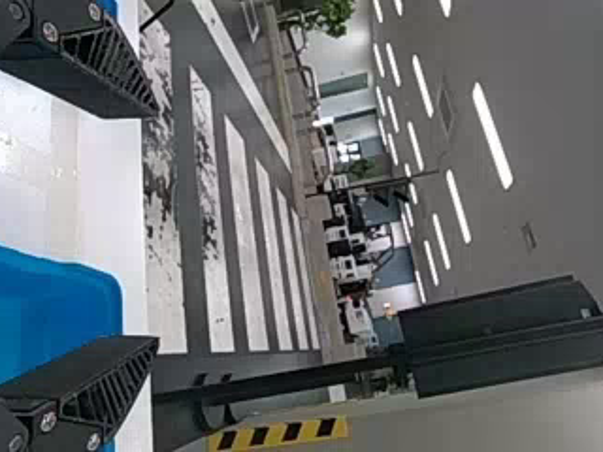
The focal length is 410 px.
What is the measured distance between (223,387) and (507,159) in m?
3.90

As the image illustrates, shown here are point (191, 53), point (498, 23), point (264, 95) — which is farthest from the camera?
point (264, 95)

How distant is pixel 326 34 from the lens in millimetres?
8469

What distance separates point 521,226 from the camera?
4311 millimetres

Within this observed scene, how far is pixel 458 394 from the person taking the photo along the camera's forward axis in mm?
2291

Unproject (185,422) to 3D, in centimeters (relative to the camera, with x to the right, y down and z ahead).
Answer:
(-60.5, 103.1, 213.9)

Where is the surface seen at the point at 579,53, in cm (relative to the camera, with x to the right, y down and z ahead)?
(189.2, -117.5, 273.4)

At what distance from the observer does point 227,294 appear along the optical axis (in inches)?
121.49

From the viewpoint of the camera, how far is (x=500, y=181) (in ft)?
15.19

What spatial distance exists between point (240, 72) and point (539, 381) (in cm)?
446.9

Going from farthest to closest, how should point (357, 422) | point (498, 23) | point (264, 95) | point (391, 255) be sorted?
point (391, 255) → point (264, 95) → point (498, 23) → point (357, 422)

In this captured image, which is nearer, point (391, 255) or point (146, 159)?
point (146, 159)

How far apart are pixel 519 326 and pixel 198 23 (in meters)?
3.70

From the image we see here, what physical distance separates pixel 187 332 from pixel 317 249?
5.65m

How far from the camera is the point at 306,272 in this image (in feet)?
22.08

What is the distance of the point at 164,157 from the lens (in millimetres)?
2542

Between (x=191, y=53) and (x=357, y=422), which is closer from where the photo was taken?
(x=357, y=422)

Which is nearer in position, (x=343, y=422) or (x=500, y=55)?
(x=343, y=422)

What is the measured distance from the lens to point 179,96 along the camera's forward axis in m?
3.00

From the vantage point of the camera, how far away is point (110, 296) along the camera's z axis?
0.46 m

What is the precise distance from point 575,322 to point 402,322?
1.982 feet

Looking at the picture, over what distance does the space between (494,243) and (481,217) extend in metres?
0.52

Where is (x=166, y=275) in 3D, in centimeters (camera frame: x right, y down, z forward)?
(-74.7, 27.7, 227.7)
